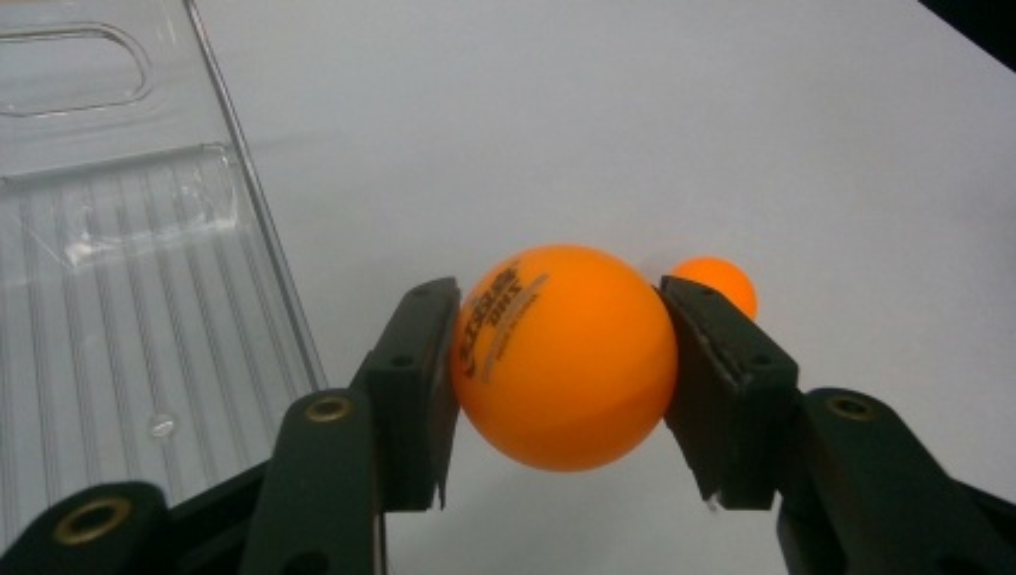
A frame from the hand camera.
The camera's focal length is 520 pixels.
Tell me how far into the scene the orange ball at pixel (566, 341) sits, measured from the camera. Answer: 7.7 cm
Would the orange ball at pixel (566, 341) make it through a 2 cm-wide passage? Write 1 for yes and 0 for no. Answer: 0
